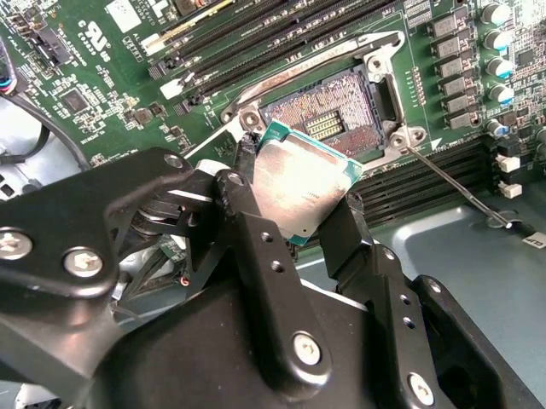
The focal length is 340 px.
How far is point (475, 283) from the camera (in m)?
0.186
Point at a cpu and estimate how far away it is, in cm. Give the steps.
Pixel: (303, 179)
Edges: (254, 164), (333, 207)
Size in the image = √((333 − 254)² + (207 − 164)²) = 90 px
Actual size ≈ 3.9 cm
Depth = focal length × actual size / size in the image = 340 × 3.9 / 90 = 14.7 cm
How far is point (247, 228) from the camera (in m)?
0.089
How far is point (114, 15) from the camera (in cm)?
16.1
